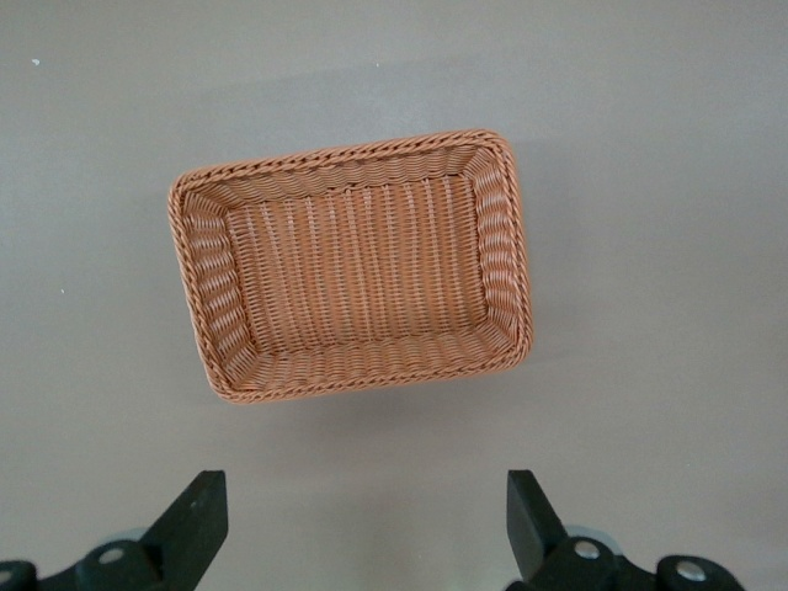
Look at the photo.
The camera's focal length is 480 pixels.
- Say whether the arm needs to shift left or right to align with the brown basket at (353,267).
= left
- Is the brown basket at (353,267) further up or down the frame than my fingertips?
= up
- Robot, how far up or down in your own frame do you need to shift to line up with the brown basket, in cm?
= up 6.6
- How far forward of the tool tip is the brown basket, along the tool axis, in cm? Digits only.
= 37.5
